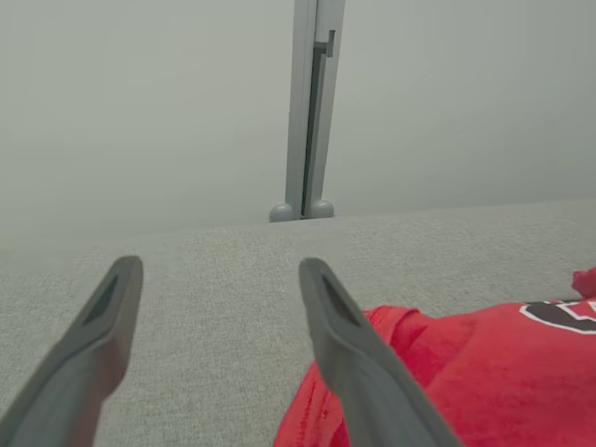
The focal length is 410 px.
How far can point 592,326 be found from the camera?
21.9 centimetres

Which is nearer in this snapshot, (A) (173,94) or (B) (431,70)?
(A) (173,94)

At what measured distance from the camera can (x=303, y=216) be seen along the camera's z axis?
29.15 inches

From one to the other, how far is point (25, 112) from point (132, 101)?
147mm

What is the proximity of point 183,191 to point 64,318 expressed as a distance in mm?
400

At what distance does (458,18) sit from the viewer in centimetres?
61.2

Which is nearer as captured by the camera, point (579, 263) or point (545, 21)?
point (579, 263)

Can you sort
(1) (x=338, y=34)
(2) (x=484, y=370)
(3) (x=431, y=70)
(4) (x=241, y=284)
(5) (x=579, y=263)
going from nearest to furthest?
(2) (x=484, y=370) < (4) (x=241, y=284) < (5) (x=579, y=263) < (1) (x=338, y=34) < (3) (x=431, y=70)

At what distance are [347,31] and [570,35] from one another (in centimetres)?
34.0

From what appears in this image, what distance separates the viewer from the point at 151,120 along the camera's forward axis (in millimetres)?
571

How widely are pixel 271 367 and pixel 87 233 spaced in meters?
0.517

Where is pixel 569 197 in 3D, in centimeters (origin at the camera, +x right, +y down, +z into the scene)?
(49.1, -4.7, 82.7)

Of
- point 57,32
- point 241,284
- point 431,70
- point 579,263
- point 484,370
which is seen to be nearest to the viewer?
point 484,370

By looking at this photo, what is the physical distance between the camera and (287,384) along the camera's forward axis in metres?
0.222

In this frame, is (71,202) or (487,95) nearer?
(71,202)

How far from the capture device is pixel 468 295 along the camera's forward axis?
29.9cm

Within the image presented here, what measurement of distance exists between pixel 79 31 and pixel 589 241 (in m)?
0.593

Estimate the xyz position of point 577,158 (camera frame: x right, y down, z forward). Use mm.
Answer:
(480, -112, 787)

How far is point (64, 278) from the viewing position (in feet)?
0.993

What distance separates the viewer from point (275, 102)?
0.608m

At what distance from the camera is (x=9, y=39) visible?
47.4 centimetres

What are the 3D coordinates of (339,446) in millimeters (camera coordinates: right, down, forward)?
(17, 94, 173)

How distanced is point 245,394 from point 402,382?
163 mm
